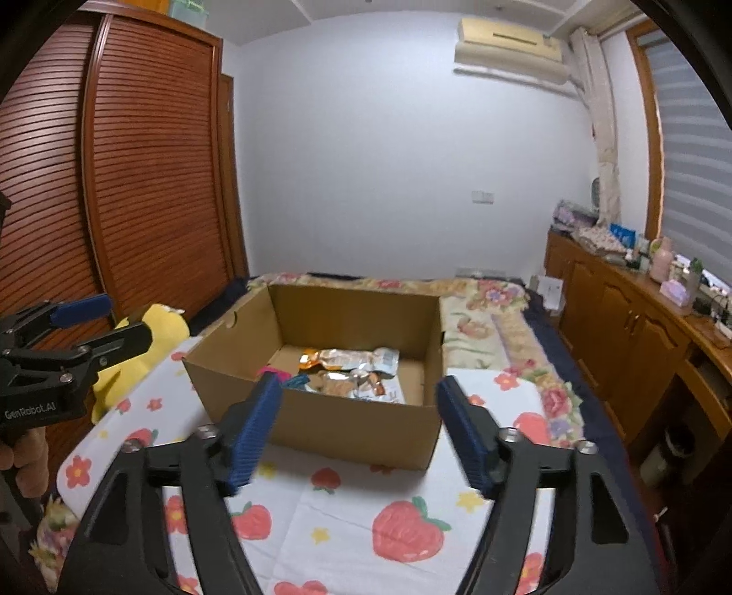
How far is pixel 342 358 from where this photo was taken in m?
0.453

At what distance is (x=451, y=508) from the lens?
230 mm

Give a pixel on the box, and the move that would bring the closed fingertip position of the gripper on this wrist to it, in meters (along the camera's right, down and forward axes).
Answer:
(339,426), offset (-0.021, 0.087, 0.134)

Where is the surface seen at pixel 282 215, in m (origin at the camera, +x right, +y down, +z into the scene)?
(-0.623, -0.709, 2.155)

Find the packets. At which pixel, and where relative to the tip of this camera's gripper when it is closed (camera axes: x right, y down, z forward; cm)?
[352, 366], offset (-1.0, 6.4, 30.7)

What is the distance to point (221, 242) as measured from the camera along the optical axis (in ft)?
3.998

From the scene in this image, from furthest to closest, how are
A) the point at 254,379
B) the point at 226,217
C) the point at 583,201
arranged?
the point at 583,201 → the point at 226,217 → the point at 254,379

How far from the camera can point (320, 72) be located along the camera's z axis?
5.152 ft

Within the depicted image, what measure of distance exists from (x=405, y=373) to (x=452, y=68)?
2108 millimetres

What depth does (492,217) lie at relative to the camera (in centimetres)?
186.3

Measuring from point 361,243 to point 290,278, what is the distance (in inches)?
33.52

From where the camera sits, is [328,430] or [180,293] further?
[180,293]

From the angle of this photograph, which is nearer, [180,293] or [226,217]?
[180,293]

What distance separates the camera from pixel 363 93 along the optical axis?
161.5cm

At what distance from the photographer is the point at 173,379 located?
0.418 meters

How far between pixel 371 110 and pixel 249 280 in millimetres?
1442

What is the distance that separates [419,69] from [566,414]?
2158mm

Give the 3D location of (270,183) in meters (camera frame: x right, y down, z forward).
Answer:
(-0.709, -0.956, 2.048)

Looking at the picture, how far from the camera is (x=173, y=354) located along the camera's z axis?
1.579 feet
